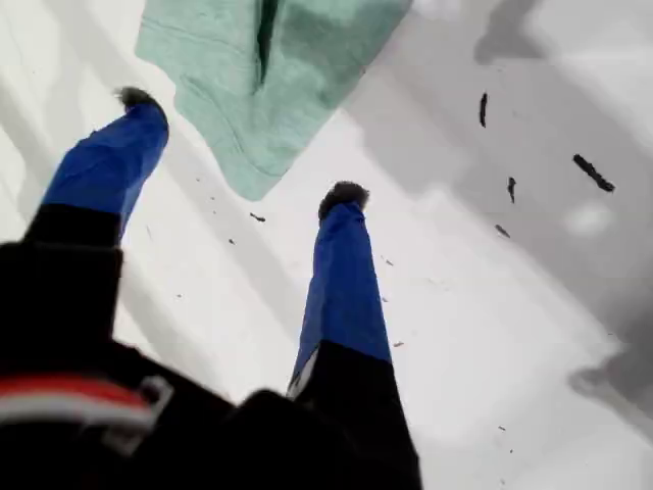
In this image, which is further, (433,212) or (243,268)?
(243,268)

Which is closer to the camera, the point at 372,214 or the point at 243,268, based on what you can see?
the point at 372,214

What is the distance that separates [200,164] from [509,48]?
199mm

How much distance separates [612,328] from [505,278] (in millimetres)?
44

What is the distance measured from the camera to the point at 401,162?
8.89 inches

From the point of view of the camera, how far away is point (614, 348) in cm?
20.1

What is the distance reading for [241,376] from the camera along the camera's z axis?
392 mm

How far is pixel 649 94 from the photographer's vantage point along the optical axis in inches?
6.33

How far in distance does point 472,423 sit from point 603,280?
0.356ft

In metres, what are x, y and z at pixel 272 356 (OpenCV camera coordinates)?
(-0.036, 0.079, 0.354)

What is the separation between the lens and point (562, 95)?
6.93 inches

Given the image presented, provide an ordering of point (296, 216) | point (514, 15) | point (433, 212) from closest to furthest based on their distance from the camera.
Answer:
point (514, 15) < point (433, 212) < point (296, 216)

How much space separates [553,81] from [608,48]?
1.9 centimetres

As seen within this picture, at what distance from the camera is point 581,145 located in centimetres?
17.8

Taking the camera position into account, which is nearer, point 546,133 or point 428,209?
point 546,133

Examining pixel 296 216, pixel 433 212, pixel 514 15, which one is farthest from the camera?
pixel 296 216

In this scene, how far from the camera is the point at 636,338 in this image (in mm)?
194

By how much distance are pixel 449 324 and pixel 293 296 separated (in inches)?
4.14

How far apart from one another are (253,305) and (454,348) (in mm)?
148

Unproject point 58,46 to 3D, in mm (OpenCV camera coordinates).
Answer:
(-182, -137, 348)

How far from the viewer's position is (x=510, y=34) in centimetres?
17.7

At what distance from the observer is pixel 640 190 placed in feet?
0.57

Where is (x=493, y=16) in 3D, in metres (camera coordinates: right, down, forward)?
(0.060, -0.081, 0.178)
